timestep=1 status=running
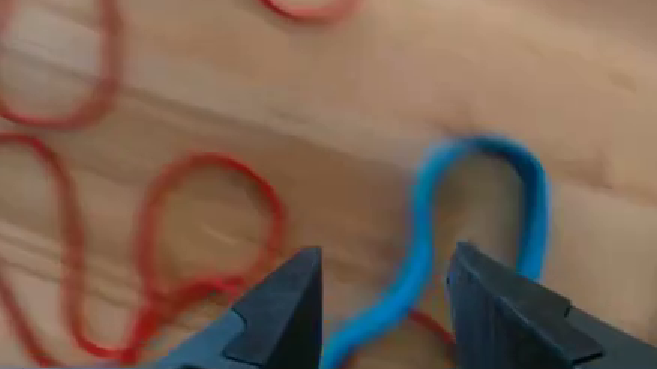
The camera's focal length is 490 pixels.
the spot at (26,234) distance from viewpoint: 0.142 meters
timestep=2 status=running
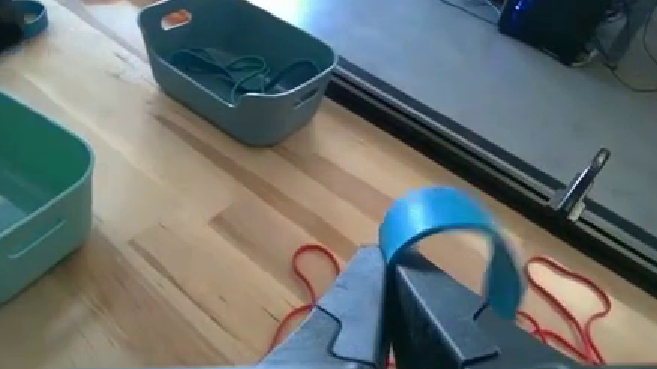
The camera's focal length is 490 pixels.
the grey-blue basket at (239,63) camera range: 0.458 meters
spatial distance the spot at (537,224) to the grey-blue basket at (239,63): 0.300 meters
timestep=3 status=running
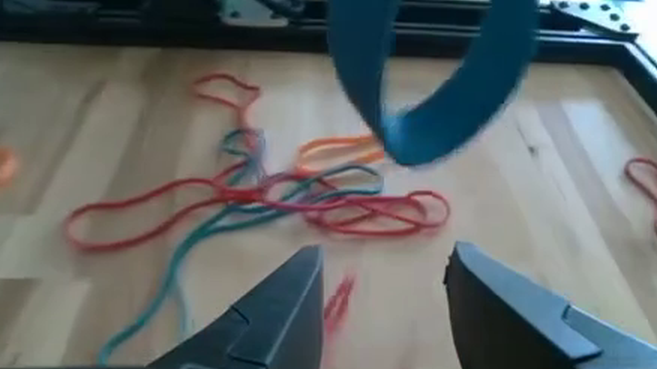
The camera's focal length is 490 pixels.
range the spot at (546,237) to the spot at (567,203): 0.035 meters
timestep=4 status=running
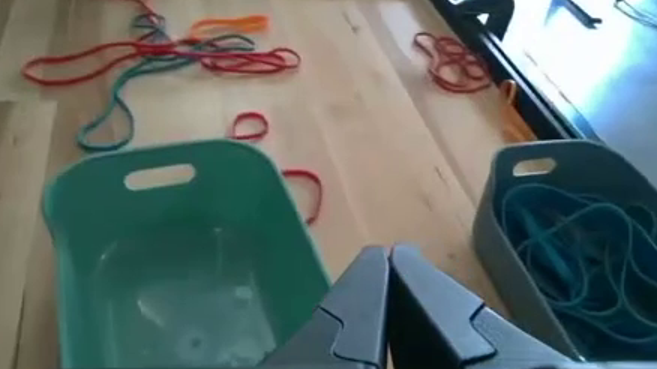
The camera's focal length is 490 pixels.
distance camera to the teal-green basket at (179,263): 0.259 meters
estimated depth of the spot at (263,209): 0.254 meters
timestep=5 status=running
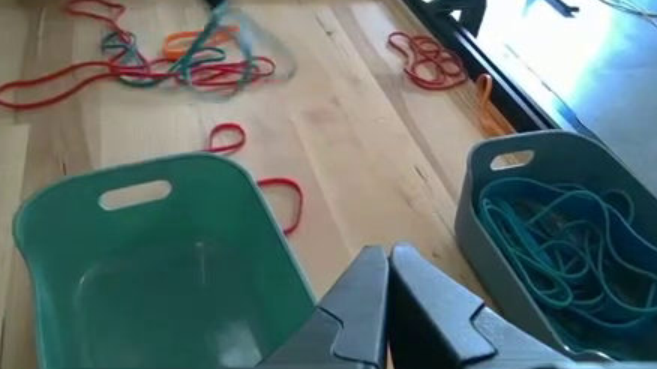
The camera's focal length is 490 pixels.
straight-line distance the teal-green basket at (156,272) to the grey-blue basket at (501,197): 0.205 meters
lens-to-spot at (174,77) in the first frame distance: 0.143 meters
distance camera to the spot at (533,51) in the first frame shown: 0.149 meters
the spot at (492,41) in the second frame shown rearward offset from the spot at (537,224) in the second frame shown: 2.202 meters
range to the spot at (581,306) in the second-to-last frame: 0.260 meters
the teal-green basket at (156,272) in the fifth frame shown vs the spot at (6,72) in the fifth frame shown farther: the spot at (6,72) in the fifth frame shown
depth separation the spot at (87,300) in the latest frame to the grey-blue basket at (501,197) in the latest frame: 0.054 meters
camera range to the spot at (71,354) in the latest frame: 0.219 meters
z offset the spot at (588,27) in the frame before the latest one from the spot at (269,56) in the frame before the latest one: 2.344 meters
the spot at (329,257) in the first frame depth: 0.148 meters
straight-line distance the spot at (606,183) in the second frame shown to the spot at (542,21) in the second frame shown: 1.109 meters
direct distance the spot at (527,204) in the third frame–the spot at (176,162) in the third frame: 0.209 meters
